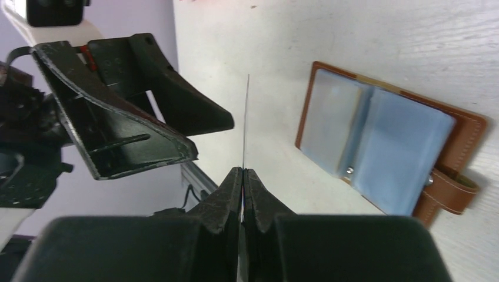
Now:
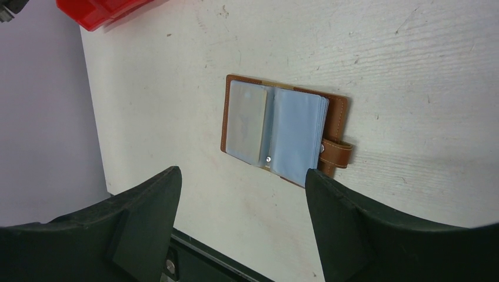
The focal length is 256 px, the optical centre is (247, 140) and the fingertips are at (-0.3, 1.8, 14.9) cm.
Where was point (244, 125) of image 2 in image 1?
[325, 125]
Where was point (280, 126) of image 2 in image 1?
[373, 136]
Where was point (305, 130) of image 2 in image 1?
[409, 152]
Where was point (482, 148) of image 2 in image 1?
out of view
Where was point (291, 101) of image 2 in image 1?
[394, 109]
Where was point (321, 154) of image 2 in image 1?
[426, 188]
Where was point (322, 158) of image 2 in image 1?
[426, 192]
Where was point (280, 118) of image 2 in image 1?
[374, 128]
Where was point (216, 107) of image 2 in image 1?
[296, 96]
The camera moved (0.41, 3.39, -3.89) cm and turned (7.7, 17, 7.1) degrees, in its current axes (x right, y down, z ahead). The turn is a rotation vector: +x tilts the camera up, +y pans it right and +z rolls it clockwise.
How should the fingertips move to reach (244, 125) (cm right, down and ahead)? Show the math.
In image 1: (325, 125)
Lens distortion: small
Without the rotation = (325, 125) rotated by (-7.7, -17, -7.1) degrees = (247, 155)
Parallax in y = 155 − 125 = 30 px
Pixels from centre = 155 − 140 = 15 px
Depth = (focal length × move down − pixels from centre × move ahead) ÷ parallax = (256 × 3.39 − 15 × (-3.89)) ÷ 30 = (867.84 − (-58.35)) ÷ 30 = 926.19 ÷ 30 = 30.9 cm
Right of the camera = (x − centre x) × depth ÷ focal length = (244 − 247) × 30.9 ÷ 256 = -0.4 cm
Down from the camera = (y − centre y) × depth ÷ focal length = (125 − 140) × 30.9 ÷ 256 = -1.8 cm
From the fingertips = (right, down, depth) − fingertips = (-0.4, -1.8, 30.9) − (-0.3, 1.8, 14.9) = (-0.1, -3.6, 16.0) cm
If I closed now, would that point be between the fingertips? no
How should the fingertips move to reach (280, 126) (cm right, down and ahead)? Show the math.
In image 1: (373, 136)
Lens distortion: small
Without the rotation = (373, 136) rotated by (-7.7, -17, -7.1) degrees = (290, 160)
Parallax in y = 160 − 126 = 34 px
Pixels from centre = 160 − 140 = 20 px
Depth = (focal length × move down − pixels from centre × move ahead) ÷ parallax = (256 × 3.39 − 20 × (-3.89)) ÷ 34 = (867.84 − (-77.8)) ÷ 34 = 945.64 ÷ 34 = 27.8 cm
Right of the camera = (x − centre x) × depth ÷ focal length = (280 − 247) × 27.8 ÷ 256 = 3.6 cm
Down from the camera = (y − centre y) × depth ÷ focal length = (126 − 140) × 27.8 ÷ 256 = -1.5 cm
From the fingertips = (right, down, depth) − fingertips = (3.6, -1.5, 27.8) − (-0.3, 1.8, 14.9) = (3.9, -3.3, 12.9) cm
If I closed now, would that point be between the fingertips? no
